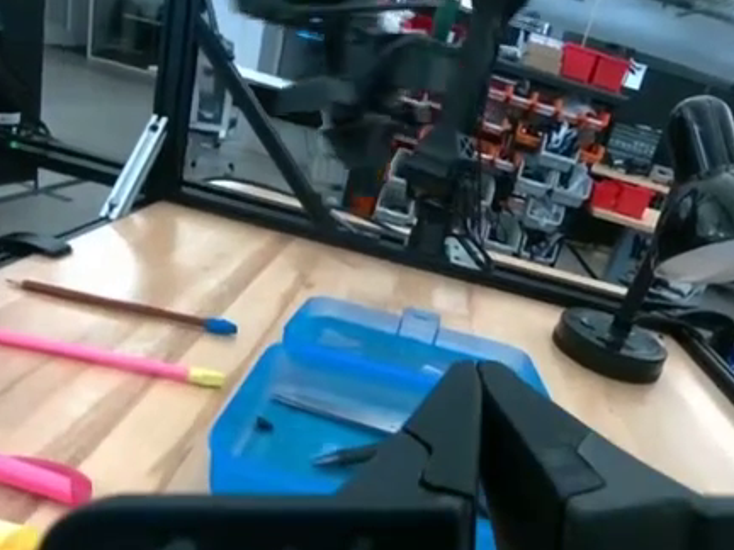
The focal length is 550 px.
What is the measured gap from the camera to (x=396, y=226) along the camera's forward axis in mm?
781

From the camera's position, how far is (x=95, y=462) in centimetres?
30.8

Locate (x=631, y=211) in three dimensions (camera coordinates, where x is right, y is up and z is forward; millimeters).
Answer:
(1135, 274, 2263)

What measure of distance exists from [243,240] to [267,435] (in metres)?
0.359

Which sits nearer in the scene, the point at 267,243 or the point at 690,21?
the point at 267,243

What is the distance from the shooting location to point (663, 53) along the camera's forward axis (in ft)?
14.055

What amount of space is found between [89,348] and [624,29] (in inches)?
195.88

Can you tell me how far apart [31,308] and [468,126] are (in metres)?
0.479

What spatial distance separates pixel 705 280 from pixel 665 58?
4.756 m

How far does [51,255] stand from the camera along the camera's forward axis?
0.522 metres

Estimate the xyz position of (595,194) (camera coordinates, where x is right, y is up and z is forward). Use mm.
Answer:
(968, 341, 2247)

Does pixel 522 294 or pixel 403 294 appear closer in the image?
pixel 403 294

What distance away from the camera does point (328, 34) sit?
47.0cm

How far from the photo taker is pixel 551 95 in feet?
6.928

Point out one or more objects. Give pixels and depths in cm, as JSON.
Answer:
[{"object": "box", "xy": [367, 387], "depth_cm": 40.3}]

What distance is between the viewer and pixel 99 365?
0.389 metres

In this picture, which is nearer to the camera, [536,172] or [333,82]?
[333,82]

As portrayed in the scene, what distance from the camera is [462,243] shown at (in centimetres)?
73.8
